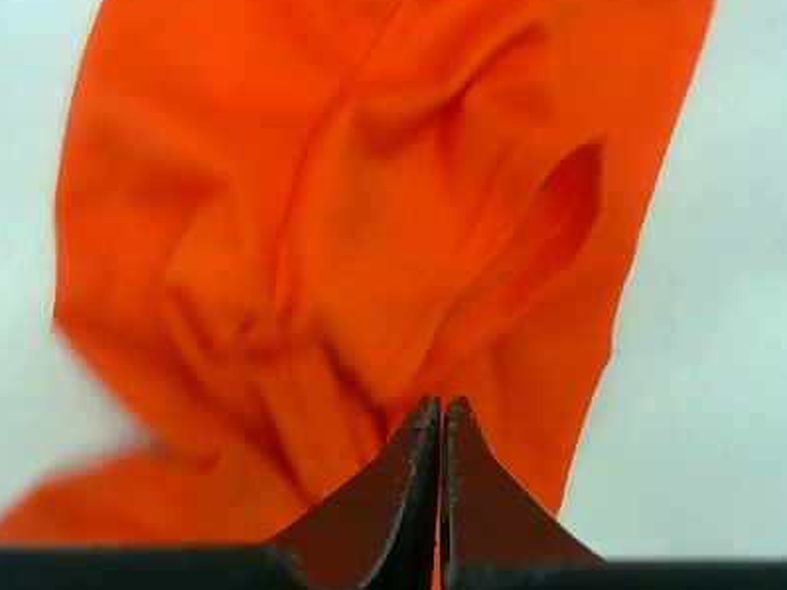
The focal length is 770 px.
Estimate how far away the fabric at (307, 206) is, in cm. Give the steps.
Real size ≈ 21.6 cm
Opposite edges: (61, 154), (628, 275)
Size in pixels = √((628 - 61)² + (275 - 154)²) = 580 px
Distance from the camera = focal length · real size / size in pixels = 770 · 21.6 / 580 = 28.7 cm
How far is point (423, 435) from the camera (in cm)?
13.0
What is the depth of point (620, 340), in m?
0.328
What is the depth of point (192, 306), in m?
0.248
